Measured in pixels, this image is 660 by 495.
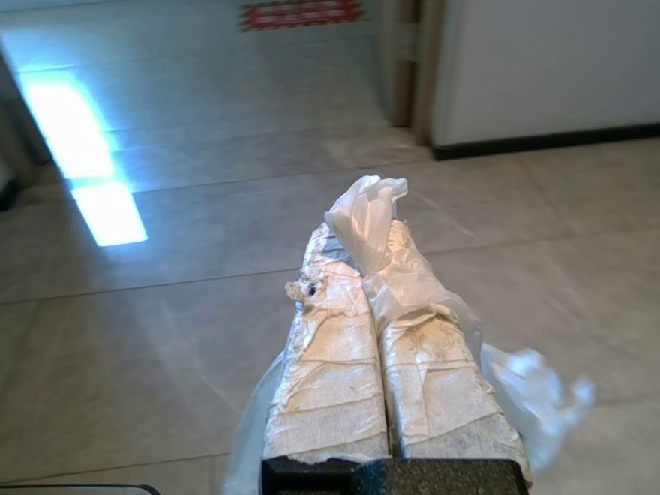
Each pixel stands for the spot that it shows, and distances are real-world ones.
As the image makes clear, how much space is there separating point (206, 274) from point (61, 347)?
1.112ft

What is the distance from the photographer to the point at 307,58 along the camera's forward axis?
204.2 centimetres

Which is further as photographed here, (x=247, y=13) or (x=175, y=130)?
(x=247, y=13)

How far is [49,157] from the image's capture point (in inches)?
58.38

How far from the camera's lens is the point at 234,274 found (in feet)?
3.701

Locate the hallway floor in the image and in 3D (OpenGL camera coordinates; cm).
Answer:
[628,301], at (62.7, -11.4, -102.1)

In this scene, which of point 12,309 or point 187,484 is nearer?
point 187,484

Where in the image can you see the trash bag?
(370, 214)

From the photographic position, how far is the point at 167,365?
95.3cm

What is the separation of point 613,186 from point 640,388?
62.7 centimetres

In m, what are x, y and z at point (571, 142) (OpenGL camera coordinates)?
(0.723, 0.315, -1.464)

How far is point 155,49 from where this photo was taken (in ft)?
7.227

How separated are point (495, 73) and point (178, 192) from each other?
925mm

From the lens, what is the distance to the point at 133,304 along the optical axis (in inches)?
42.29

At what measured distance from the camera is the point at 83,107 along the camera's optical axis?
5.919 feet

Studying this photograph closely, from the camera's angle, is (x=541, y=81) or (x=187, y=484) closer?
(x=187, y=484)

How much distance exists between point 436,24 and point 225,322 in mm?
912

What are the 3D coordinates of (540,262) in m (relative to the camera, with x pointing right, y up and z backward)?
(0.480, -0.036, -1.114)

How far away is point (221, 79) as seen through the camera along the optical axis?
1.934 metres
